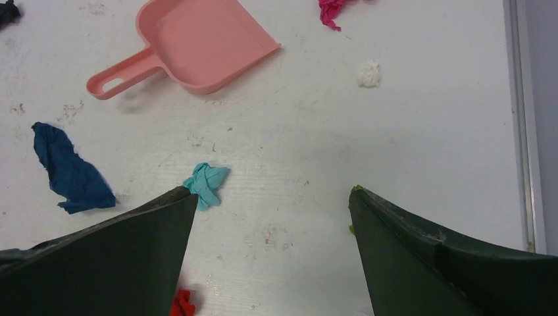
**Question:** What's the minimum gripper opening that fits around the handle?
**Answer:** 0.031 m

**Question:** Q: distance between the pink dustpan at x=206, y=39 and the handle at x=138, y=66?
**Answer:** 0.087 m

**Question:** what is distance of the pink dustpan to the camera
**Answer:** 0.352 m

**Question:** I need the length of the handle.
**Answer:** 0.080 m

